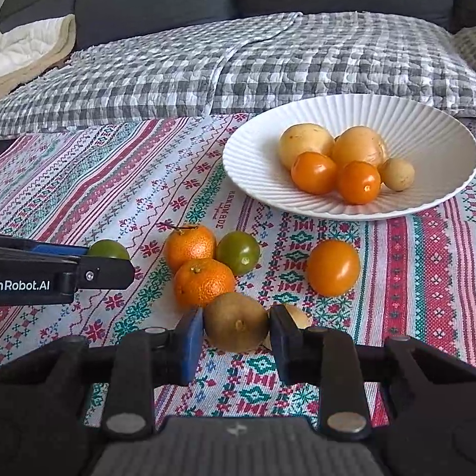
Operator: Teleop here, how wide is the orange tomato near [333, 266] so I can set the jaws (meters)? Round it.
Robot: 0.03 m
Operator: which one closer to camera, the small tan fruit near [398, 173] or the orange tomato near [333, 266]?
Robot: The orange tomato
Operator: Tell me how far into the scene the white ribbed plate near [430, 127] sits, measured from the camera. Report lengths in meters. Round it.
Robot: 0.30 m
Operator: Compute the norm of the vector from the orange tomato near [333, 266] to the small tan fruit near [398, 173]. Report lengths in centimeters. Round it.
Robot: 9 cm
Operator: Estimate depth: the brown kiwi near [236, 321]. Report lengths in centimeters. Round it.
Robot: 14 cm
